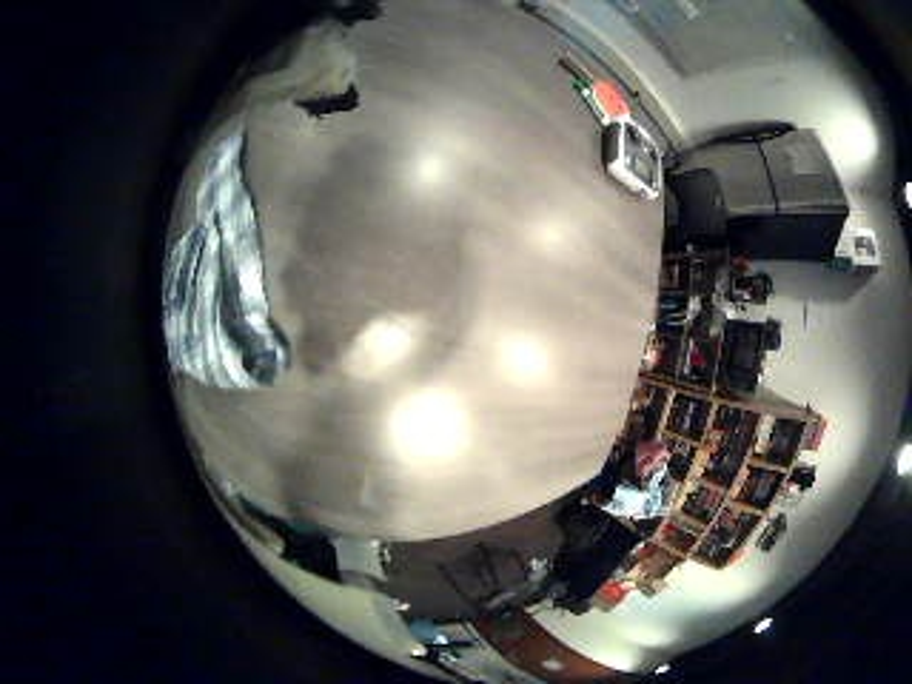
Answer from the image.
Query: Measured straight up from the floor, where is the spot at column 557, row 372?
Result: roughly 0.000 metres
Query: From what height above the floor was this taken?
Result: roughly 0.255 metres
